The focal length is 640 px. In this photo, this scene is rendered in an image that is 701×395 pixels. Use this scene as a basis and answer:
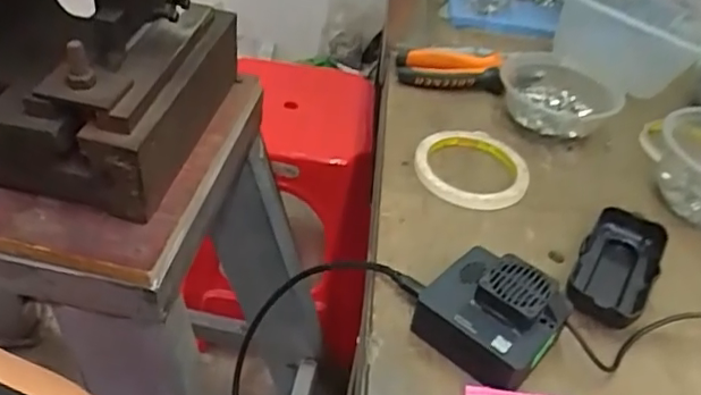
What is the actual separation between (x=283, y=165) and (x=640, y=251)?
1.907ft

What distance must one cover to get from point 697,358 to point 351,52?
1.32 metres

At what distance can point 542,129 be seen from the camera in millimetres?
598

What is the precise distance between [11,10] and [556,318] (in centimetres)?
45.6

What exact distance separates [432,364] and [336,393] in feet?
2.40

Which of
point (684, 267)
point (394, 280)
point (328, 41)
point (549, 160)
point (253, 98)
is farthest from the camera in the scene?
point (328, 41)

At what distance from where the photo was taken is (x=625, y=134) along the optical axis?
610 mm

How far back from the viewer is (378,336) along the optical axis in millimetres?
414

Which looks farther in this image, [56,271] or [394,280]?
[56,271]

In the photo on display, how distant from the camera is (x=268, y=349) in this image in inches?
40.64

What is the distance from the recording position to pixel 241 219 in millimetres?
843

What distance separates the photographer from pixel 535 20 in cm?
79.9

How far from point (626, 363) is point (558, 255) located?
0.321 ft

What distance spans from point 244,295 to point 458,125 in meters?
0.50

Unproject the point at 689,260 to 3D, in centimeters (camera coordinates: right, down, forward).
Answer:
(26.3, 4.9, 49.6)

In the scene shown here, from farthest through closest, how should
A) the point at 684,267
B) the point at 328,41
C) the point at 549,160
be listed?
the point at 328,41 → the point at 549,160 → the point at 684,267

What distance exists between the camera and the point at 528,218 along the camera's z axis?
51.3 centimetres

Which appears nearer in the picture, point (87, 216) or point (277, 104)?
point (87, 216)

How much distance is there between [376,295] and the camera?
0.44m

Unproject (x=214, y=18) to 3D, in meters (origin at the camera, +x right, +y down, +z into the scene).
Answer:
(-0.130, -0.172, 0.614)

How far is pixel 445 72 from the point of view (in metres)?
0.64

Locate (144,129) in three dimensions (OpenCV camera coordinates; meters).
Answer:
(-0.154, -0.051, 0.479)

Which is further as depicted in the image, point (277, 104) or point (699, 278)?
point (277, 104)
